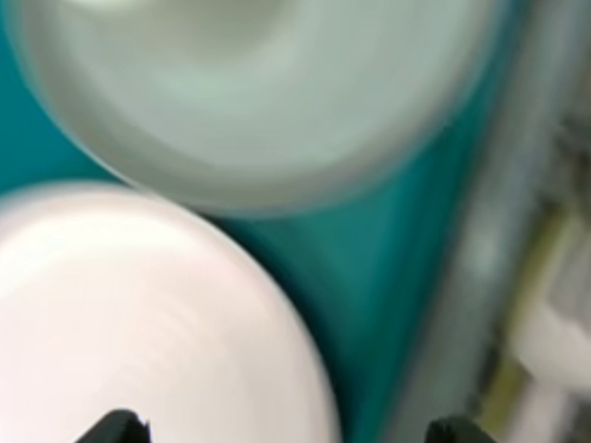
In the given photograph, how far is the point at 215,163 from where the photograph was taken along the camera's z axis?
11.40 inches

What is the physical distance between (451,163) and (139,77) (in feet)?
0.406

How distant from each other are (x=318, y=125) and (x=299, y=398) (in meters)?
0.100

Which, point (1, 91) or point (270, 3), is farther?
point (1, 91)

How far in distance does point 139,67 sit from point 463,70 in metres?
0.124

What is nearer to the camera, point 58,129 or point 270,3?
point 270,3

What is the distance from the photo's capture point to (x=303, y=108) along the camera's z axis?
285 mm

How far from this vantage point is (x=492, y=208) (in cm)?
17.6

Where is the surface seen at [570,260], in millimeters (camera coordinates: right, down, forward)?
(87, 12, 247)

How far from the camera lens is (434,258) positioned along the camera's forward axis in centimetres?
27.3

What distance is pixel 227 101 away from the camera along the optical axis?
0.292m

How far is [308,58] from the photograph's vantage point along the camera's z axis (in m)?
0.284

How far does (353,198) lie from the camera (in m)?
0.283

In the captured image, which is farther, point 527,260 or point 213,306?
point 213,306

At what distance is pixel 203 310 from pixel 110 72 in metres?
0.099

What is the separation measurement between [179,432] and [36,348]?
0.223ft

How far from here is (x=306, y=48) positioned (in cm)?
28.4

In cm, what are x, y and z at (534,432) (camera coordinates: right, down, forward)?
(7.8, 6.8, 25.6)

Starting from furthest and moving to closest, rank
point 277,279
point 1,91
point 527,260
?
point 1,91
point 277,279
point 527,260

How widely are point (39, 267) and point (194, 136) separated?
0.083 m

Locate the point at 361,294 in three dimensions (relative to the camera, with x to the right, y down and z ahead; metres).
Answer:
(0.024, 0.026, 0.284)

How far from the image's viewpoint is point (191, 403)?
30.0 centimetres

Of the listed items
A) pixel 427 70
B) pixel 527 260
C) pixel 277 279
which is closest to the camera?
pixel 527 260
